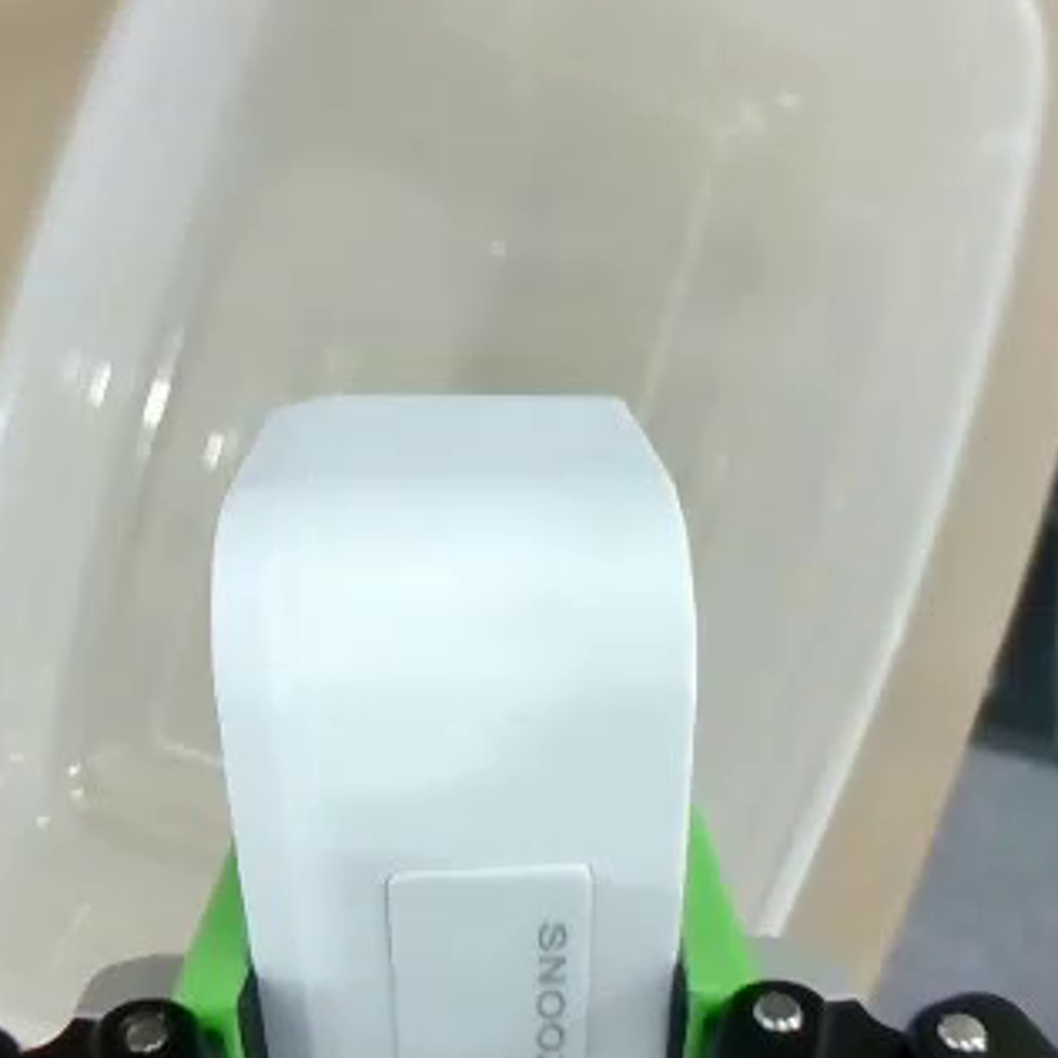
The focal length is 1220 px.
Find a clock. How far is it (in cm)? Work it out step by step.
Location: (446, 714)
Edge pixels: (236, 845), (688, 845)
Size in the image = 688 − 236 = 452 px
Real size ≈ 4.7 cm
Distance from the camera = focal length × real size / size in the image = 1220 × 4.7 / 452 = 12.7 cm
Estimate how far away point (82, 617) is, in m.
0.352
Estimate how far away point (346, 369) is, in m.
0.355
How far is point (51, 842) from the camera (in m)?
0.353
